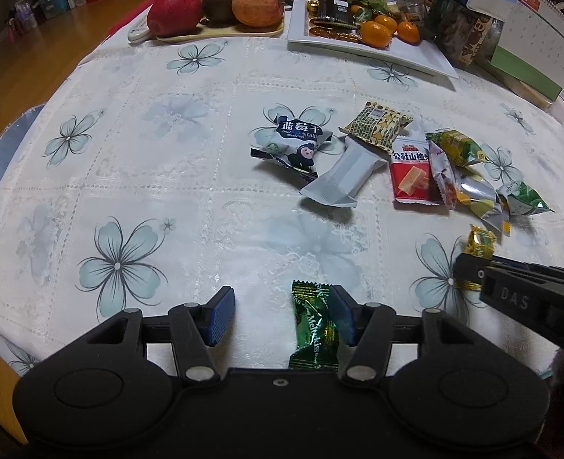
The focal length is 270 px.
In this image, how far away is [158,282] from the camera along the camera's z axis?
17.2cm

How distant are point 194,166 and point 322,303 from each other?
146 millimetres

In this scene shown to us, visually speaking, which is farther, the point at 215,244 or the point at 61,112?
the point at 61,112

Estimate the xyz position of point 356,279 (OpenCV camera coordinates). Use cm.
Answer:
(5.1, 3.4, 18.1)

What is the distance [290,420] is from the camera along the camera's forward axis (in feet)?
0.153

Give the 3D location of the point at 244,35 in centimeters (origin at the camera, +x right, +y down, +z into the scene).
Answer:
(-5.1, -26.7, 30.9)

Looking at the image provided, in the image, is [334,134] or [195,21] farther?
[195,21]

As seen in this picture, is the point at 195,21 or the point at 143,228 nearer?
the point at 143,228

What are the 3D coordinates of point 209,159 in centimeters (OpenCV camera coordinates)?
(-6.0, -5.8, 21.7)

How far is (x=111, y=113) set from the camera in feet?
0.792

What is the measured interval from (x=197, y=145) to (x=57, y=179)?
0.503ft

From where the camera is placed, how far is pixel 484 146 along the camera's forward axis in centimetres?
25.7

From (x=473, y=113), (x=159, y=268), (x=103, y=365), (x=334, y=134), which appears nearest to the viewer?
(x=103, y=365)

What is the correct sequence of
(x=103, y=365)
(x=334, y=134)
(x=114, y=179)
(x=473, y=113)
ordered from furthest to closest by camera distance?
(x=473, y=113) → (x=334, y=134) → (x=114, y=179) → (x=103, y=365)

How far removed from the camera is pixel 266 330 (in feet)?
0.539

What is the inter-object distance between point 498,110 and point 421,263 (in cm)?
33.7

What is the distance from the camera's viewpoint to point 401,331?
0.301ft

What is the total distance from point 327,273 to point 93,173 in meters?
0.221

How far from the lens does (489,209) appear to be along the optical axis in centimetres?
19.5

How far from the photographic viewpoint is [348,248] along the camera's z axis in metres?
0.191

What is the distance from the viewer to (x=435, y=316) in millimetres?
85

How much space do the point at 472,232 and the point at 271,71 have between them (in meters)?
0.262

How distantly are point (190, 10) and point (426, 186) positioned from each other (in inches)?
14.62
